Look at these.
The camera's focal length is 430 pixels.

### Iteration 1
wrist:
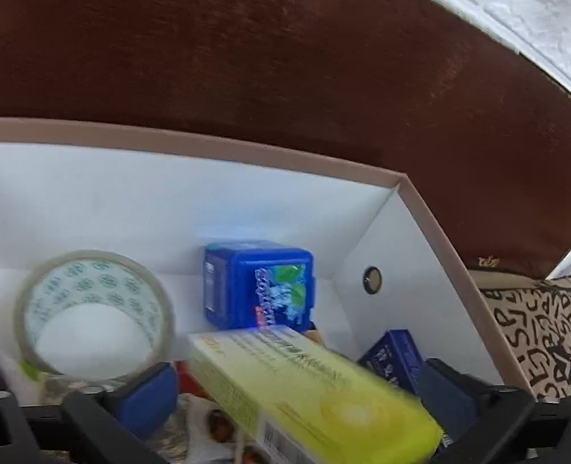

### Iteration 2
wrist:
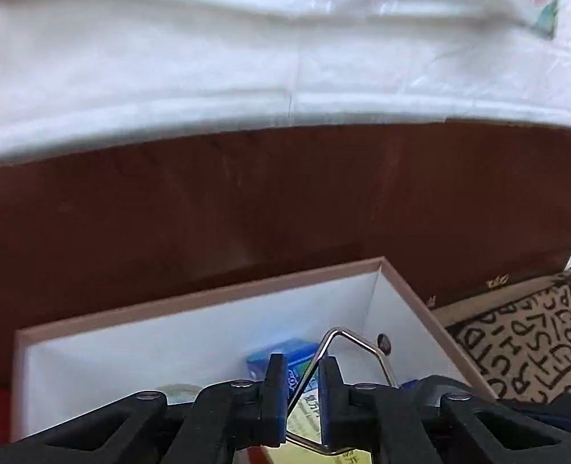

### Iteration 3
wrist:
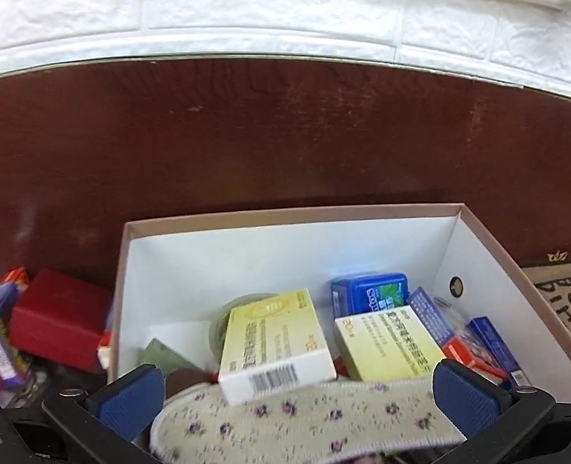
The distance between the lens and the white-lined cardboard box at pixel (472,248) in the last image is 36 cm.
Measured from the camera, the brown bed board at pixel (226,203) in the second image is 29 cm away.
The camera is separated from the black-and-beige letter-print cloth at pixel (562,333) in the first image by 45 cm.
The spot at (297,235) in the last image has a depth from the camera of 36 cm.
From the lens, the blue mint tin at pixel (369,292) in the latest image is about 34 cm away.
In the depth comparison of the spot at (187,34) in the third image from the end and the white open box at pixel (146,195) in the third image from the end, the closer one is the spot at (187,34) in the third image from the end.
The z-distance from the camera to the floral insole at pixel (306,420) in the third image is 24 cm.
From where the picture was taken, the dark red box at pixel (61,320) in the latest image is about 26 cm away.
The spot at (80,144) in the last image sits 28 cm from the camera.
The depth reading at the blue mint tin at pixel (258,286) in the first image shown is 24 cm.
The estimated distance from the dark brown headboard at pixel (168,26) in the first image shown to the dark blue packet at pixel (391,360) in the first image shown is 23 cm.
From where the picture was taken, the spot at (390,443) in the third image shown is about 22 cm away.
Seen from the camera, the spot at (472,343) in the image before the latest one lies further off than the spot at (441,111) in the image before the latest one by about 8 cm.
